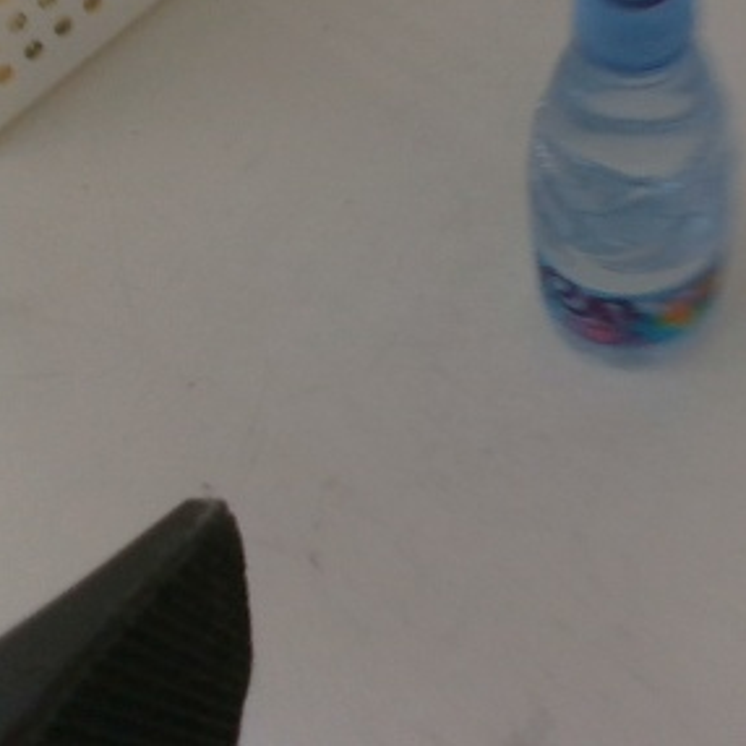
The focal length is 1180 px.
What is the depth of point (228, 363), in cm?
43.5
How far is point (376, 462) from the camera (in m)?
0.412
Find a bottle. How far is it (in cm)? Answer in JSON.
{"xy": [629, 147], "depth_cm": 30.7}
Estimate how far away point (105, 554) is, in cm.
40.2
